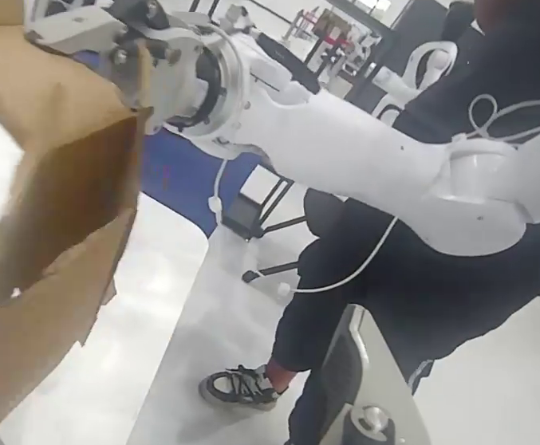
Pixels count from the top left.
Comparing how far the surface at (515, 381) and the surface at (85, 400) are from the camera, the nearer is the surface at (85, 400).
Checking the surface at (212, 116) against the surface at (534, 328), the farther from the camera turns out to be the surface at (534, 328).
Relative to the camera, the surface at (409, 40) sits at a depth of 3.36 meters.
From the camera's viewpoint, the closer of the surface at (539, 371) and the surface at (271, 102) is the surface at (271, 102).
